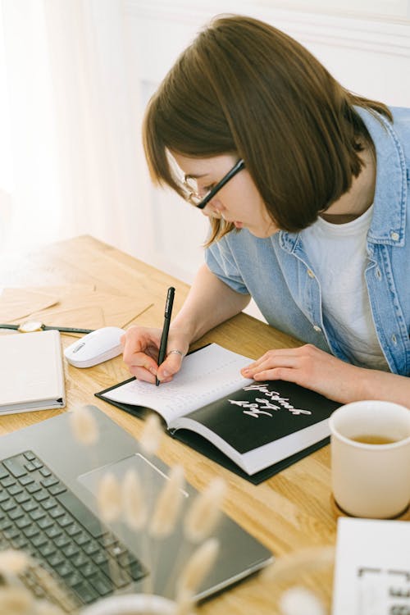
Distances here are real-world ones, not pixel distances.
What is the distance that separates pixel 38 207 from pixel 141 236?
471 mm

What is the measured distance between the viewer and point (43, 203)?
3127mm

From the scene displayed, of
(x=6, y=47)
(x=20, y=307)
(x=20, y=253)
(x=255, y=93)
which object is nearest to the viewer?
(x=255, y=93)

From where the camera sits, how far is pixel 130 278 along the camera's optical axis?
1.63m

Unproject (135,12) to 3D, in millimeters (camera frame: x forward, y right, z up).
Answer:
(2920, -265, 1128)

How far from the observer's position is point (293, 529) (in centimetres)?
87

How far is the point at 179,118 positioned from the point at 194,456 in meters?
0.46

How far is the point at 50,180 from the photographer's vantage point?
3115mm

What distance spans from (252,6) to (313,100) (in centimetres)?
143

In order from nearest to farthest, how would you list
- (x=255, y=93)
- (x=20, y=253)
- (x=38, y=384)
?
1. (x=255, y=93)
2. (x=38, y=384)
3. (x=20, y=253)

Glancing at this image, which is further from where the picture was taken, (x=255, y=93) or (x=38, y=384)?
(x=38, y=384)

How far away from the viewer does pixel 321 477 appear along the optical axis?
956 mm

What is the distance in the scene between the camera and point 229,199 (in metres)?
1.11

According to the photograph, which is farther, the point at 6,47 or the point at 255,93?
the point at 6,47

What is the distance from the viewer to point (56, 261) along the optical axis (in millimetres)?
1741

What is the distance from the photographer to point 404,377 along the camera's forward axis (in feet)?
3.60

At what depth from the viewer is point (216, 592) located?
30.5 inches

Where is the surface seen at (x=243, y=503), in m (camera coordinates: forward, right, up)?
(0.92, 0.05, -0.24)

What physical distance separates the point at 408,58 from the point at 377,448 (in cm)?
137

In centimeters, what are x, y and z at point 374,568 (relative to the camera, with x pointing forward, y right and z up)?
(71, 16, -24)

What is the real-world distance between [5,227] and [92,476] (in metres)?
2.27

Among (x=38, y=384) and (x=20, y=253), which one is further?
(x=20, y=253)

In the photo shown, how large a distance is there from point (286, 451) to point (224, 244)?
0.56m
